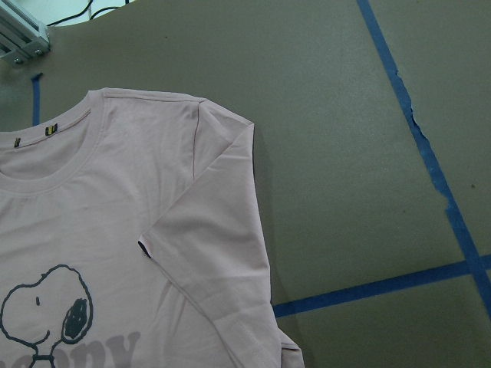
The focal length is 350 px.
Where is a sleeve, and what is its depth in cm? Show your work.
Location: (205, 243)
Edge pixels: (145, 248), (261, 231)
Apparent size = √((261 - 145)² + (248 - 231)²) = 117 px
Actual size ≈ 11.4 cm
Depth = focal length × actual size / apparent size = 350 × 11.4 / 117 = 34.1 cm
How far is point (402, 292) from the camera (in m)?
0.27
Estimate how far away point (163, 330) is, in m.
0.31
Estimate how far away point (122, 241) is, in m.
0.35
